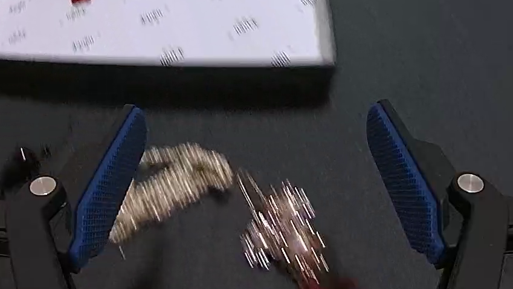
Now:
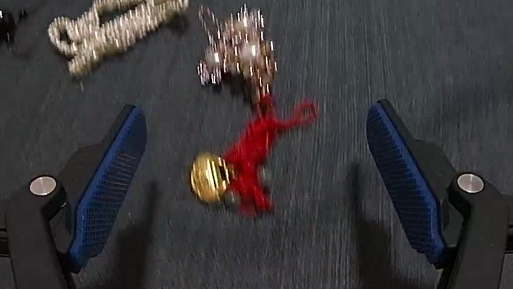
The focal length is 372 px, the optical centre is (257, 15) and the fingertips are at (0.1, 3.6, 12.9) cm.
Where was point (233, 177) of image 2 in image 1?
out of view
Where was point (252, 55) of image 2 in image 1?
[302, 248]
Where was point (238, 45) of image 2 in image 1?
[285, 232]
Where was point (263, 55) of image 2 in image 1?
[312, 249]
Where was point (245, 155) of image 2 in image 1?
out of view
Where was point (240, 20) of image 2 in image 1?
[285, 201]
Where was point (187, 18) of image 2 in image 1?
[229, 190]
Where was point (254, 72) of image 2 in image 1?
[303, 265]
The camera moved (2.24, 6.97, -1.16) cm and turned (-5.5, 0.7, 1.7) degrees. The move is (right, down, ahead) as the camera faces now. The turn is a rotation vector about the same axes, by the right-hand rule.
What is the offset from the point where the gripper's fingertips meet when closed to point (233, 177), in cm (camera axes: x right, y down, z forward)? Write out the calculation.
Match in image 1: out of view, so can't triangulate
Estimated depth ≈ 13.1 cm
Right of the camera ≈ -0.9 cm
Down from the camera ≈ 6.2 cm
Offset = (right, down, depth) - fingertips = (-0.9, 6.2, 13.1) - (0.1, 3.6, 12.9) = (-1.0, 2.6, 0.2) cm
If I closed now, would that point be between the fingertips? no
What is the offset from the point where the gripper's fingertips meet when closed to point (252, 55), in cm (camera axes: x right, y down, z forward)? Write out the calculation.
Match in image 1: (302, 248)
Lens distortion: too large to triangulate
Estimated depth ≈ 15.5 cm
Right of the camera = (x - centre x) × depth / focal length = (252 - 257) × 15.5 / 372 = -0.2 cm
Down from the camera = (y - centre y) × depth / focal length = (55 - 15) × 15.5 / 372 = 1.7 cm
Offset = (right, down, depth) - fingertips = (-0.2, 1.7, 15.5) - (0.1, 3.6, 12.9) = (-0.3, -1.9, 2.6) cm
If I closed now, would that point be between the fingertips? no
